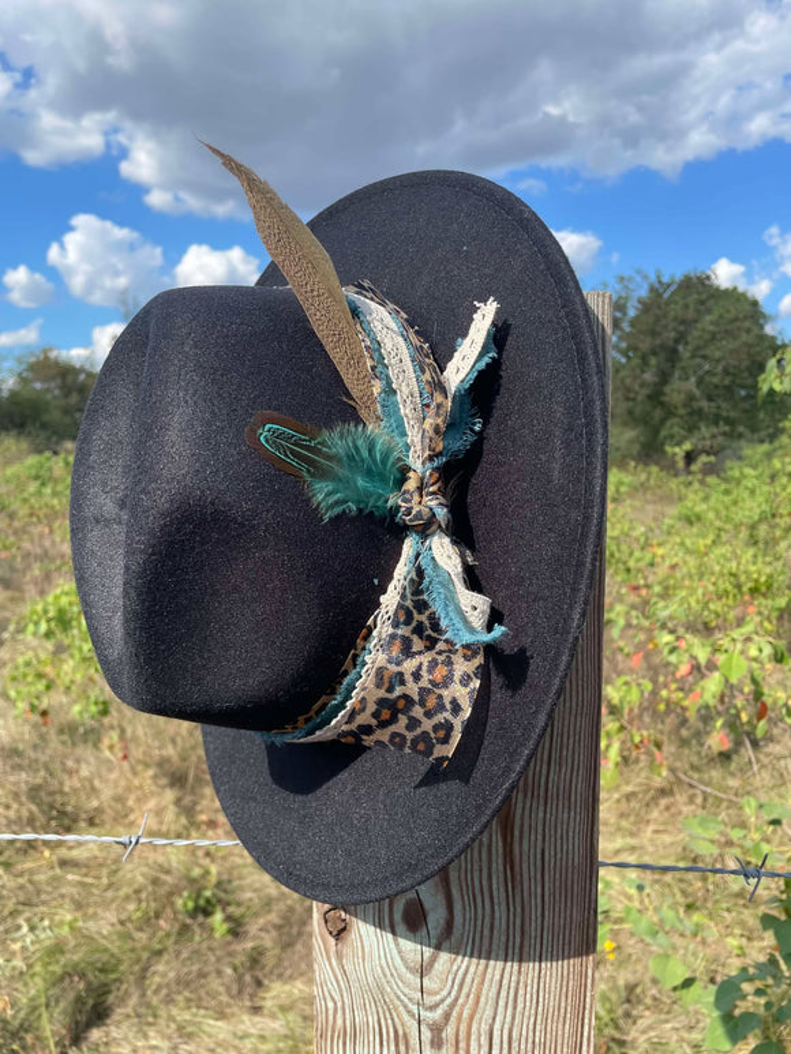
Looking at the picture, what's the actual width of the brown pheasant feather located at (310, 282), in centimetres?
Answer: 2.2 cm
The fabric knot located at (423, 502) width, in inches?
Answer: 0.9 in
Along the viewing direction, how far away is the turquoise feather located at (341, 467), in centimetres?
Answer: 52.3 cm
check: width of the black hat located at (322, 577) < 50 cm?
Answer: yes
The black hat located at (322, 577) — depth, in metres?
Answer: 0.530 m
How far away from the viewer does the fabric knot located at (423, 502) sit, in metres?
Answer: 0.531 m
